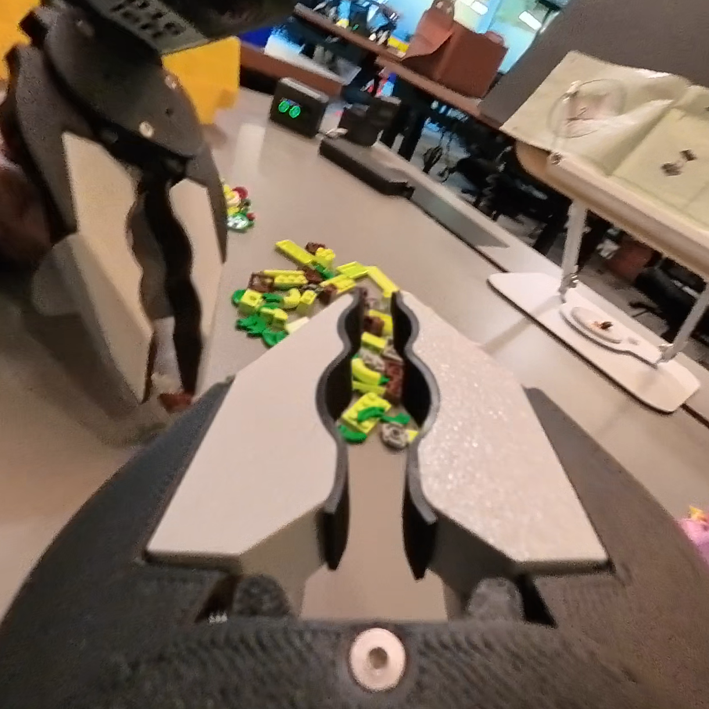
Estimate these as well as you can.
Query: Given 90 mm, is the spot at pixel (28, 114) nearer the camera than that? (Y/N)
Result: N
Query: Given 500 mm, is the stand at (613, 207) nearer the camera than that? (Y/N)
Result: Y
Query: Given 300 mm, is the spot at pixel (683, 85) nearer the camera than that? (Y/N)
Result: N
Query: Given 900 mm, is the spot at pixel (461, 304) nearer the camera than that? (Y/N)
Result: Y
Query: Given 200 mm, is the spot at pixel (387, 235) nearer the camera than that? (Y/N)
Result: N
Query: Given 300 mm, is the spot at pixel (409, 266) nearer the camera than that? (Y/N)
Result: N
